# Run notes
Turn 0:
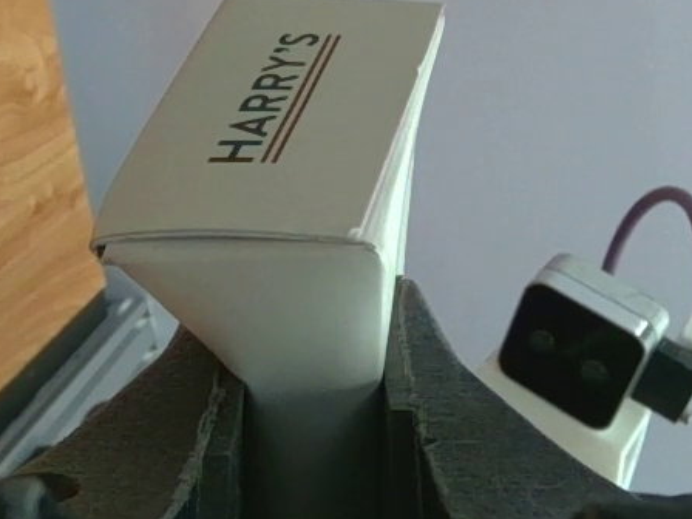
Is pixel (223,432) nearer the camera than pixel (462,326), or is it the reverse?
Pixel (223,432)
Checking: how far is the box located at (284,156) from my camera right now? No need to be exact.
4 inches
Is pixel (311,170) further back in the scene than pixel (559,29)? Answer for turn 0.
No
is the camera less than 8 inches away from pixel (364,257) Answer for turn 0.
Yes
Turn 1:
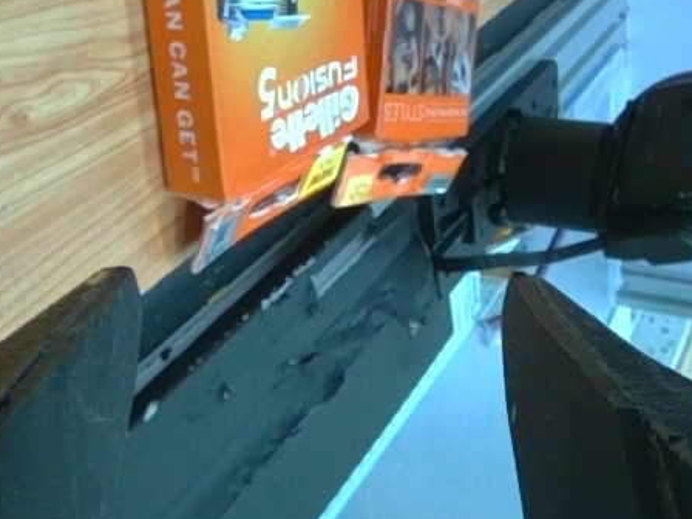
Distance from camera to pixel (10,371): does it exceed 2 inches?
Yes
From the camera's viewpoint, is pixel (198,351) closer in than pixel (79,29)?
No
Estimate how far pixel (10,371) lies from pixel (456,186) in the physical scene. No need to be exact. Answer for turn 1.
17 inches
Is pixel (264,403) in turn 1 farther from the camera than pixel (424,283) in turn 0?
No
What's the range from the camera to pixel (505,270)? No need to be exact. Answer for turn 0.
31 inches
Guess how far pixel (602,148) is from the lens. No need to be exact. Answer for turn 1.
21 inches
